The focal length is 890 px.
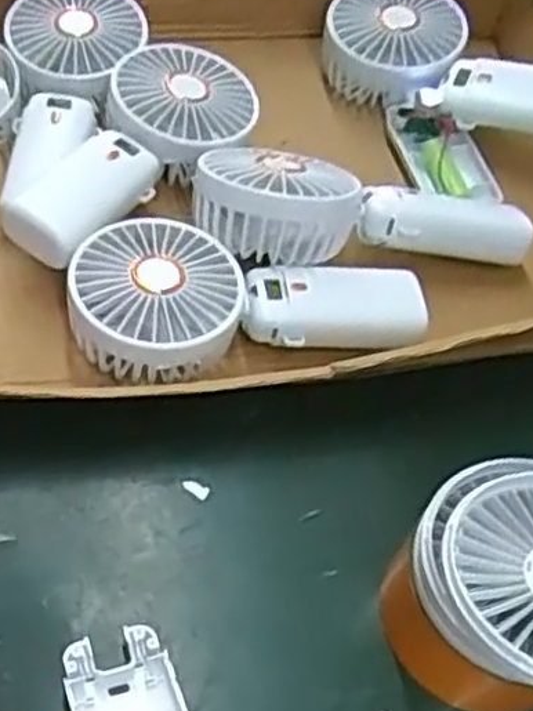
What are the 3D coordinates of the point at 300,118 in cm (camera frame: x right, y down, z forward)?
(2.1, -15.9, 62.3)

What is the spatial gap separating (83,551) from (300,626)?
0.341 ft

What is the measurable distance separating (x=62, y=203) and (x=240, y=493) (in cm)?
17.4

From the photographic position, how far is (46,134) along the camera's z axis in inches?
20.15

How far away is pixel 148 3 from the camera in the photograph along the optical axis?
60.6cm

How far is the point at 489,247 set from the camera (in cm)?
50.6

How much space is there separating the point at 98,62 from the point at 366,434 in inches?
11.00

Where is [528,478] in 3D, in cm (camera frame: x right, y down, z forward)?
(10.1, 4.9, 36.0)

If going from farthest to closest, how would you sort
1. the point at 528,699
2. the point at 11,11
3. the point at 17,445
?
the point at 11,11 > the point at 17,445 > the point at 528,699

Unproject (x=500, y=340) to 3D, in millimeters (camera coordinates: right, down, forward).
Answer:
(113, -6, 458)

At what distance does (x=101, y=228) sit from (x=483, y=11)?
321mm

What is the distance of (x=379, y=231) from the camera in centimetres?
49.4

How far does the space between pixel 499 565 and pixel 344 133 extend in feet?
1.191

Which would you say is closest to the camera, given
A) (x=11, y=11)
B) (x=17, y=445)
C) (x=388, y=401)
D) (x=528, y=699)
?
(x=528, y=699)

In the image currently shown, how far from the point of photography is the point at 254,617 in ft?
1.304

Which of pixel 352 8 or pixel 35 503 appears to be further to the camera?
pixel 352 8

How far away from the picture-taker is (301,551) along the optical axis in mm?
418

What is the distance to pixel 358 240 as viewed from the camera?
1.676ft

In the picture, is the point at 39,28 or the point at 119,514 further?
the point at 39,28

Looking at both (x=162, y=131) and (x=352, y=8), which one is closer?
(x=162, y=131)

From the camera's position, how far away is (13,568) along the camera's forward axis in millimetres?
390

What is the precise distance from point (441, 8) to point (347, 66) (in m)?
0.070

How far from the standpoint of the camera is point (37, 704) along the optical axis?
356 millimetres
